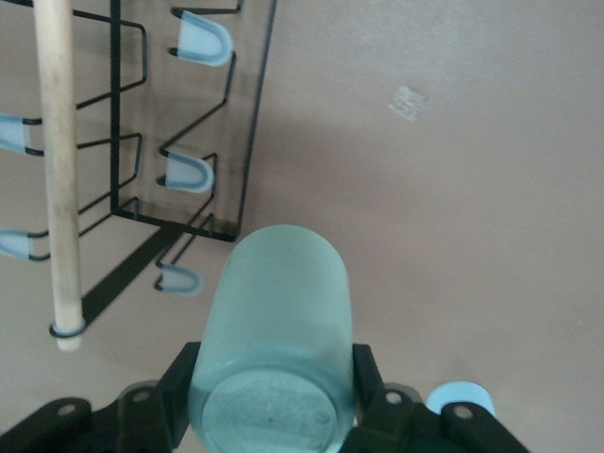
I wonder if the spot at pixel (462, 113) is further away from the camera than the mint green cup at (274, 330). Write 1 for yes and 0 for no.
1
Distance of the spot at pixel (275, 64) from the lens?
30.9 centimeters
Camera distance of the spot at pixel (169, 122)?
33.6 centimeters
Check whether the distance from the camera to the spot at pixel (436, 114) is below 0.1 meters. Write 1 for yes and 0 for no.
0
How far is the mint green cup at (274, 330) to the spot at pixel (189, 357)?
3.7 centimeters
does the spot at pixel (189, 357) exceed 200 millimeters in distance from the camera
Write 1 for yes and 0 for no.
0
